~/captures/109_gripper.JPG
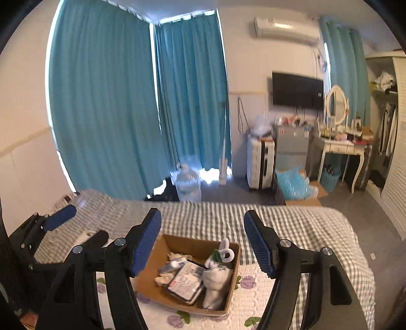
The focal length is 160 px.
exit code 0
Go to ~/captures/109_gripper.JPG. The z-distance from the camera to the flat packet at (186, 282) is 12.6 inches.
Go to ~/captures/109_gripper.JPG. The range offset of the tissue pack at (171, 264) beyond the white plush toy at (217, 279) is 1.8 inches.
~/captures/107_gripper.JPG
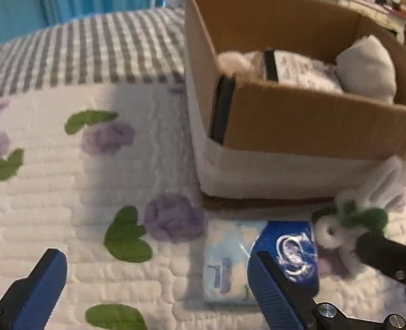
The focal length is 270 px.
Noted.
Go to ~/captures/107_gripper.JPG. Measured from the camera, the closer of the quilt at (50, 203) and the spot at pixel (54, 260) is the spot at pixel (54, 260).
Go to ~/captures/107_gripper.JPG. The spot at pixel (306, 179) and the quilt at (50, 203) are 7.2 inches apart.
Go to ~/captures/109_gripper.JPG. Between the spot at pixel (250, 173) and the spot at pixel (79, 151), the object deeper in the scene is the spot at pixel (250, 173).
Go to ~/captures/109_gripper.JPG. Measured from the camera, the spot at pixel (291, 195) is 48.1 inches away.
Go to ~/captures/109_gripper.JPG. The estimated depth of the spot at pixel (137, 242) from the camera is 3.0 inches.
